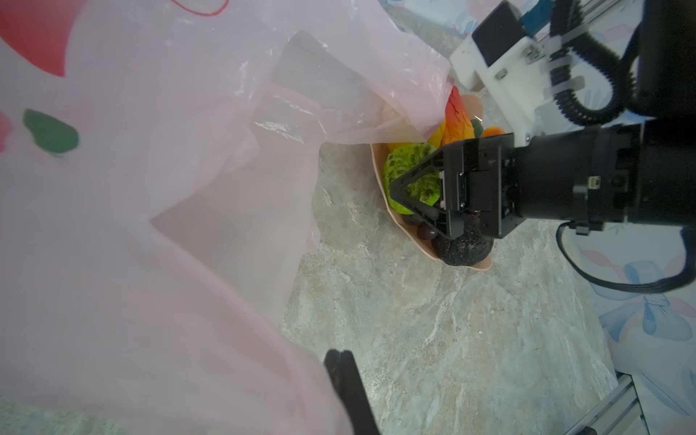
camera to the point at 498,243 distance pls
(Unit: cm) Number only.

43.5

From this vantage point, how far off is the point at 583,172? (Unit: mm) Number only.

145

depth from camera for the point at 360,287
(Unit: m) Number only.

0.298

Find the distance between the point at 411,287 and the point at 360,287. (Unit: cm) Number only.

7.8

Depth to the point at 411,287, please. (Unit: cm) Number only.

33.0

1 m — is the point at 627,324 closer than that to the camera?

Yep

